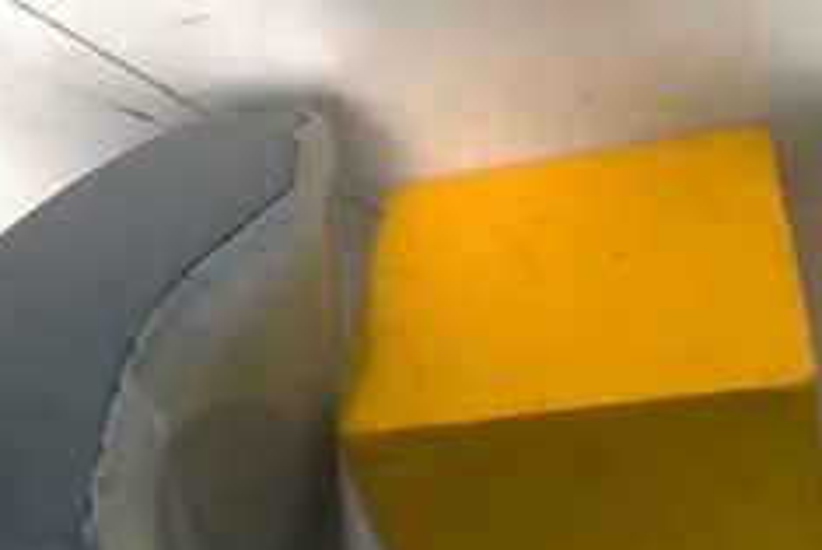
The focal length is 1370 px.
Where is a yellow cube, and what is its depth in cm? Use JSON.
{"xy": [582, 408], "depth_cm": 11.0}
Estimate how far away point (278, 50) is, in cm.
14.2
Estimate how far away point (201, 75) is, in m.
0.14
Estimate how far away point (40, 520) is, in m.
0.08
